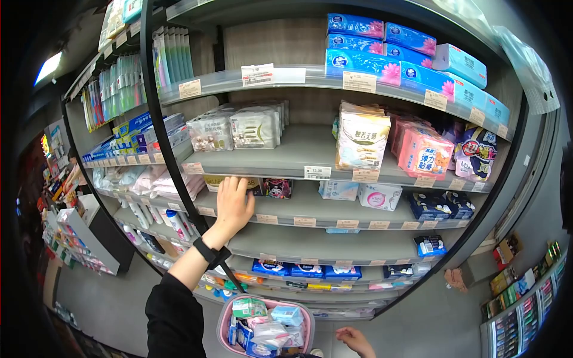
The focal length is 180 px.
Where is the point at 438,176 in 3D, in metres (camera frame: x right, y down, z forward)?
(0.321, -0.025, 0.323)

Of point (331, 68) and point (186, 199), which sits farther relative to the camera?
point (186, 199)

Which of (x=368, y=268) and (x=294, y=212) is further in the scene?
(x=368, y=268)

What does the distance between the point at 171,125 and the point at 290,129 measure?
0.391m

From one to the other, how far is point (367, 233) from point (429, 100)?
0.518 m

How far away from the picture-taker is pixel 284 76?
0.831 feet

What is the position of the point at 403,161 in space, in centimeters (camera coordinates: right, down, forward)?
(23.9, -5.7, 35.6)

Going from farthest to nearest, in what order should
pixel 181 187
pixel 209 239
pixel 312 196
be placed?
pixel 312 196 → pixel 181 187 → pixel 209 239

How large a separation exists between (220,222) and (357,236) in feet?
1.567

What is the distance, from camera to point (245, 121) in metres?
0.395

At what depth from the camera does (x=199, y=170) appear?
0.383m

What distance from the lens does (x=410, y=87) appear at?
24.5 centimetres

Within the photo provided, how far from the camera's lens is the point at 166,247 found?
0.804 meters

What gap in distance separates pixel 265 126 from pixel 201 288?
146.9 cm

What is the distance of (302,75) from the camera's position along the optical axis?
251 mm

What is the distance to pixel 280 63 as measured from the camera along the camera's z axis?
1.630 feet

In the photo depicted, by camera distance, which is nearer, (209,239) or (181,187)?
(209,239)

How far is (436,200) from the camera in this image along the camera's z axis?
43.2 centimetres

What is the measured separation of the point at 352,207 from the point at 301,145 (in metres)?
0.220

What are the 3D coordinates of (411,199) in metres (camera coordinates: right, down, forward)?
(0.337, 0.035, 0.462)

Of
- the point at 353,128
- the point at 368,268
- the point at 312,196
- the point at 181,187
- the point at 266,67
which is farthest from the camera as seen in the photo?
the point at 368,268

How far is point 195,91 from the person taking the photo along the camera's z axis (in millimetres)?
273

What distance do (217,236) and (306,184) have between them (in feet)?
0.995
